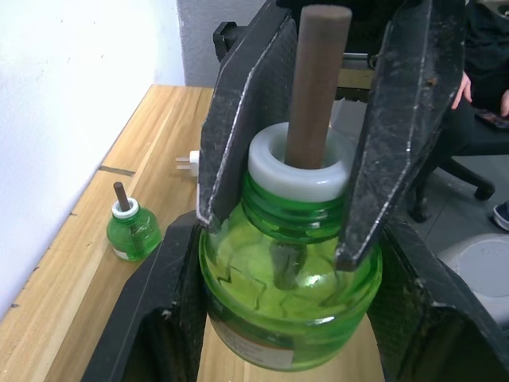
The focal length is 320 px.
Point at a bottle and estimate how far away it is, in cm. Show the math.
Pixel: (133, 232)
Opposite edges: (109, 240), (155, 217)
Apparent size = √((155 − 109)² + (240 − 217)²) = 51 px
True size ≈ 4.3 cm
Depth = focal length × true size / apparent size = 320 × 4.3 / 51 = 27.0 cm
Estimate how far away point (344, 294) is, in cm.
6.4
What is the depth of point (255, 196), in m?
0.062
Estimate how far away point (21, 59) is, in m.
0.249
